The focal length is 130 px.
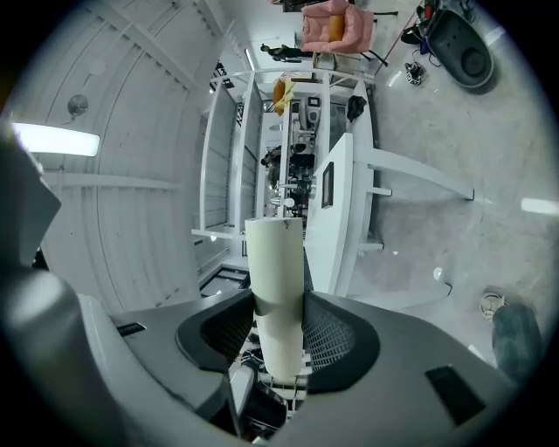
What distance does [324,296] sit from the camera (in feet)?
0.29

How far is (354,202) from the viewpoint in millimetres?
315

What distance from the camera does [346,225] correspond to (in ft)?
1.06

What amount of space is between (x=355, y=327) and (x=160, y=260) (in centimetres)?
242.7

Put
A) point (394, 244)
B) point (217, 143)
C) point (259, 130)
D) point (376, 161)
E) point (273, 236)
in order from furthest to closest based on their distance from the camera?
point (259, 130), point (217, 143), point (394, 244), point (376, 161), point (273, 236)

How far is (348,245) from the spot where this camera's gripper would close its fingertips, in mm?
298

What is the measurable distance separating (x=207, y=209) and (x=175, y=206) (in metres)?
1.04

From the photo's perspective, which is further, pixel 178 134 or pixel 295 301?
pixel 178 134

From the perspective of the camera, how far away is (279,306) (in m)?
0.09

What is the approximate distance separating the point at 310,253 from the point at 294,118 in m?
3.89

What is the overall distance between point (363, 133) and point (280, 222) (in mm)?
1535

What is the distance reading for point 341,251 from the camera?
0.34 metres

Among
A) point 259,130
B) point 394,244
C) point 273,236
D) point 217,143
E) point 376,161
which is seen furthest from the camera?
point 259,130

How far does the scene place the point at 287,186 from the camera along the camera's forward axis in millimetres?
784

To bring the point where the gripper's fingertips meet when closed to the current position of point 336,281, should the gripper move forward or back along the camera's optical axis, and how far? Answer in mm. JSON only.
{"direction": "forward", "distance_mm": 245}

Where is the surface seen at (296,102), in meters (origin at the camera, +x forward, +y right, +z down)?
(1.485, 0.230, -1.709)

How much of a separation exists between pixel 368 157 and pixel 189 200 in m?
2.40

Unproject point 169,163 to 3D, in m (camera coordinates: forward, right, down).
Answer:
(1.563, -1.687, -0.899)

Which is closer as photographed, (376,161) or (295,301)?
(295,301)

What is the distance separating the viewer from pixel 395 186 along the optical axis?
860mm

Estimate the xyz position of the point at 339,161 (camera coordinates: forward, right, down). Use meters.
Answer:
(0.342, 0.170, -0.178)

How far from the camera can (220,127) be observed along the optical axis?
1285 mm

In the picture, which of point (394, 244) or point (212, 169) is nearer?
point (394, 244)

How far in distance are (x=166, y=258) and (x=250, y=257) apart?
2.43 meters

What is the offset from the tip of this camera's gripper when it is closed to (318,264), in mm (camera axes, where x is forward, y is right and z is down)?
(424, 167, 123)

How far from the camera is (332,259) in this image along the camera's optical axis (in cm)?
35.6

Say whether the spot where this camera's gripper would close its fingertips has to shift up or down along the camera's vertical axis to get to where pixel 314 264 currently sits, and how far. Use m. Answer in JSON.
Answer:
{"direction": "down", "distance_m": 0.154}
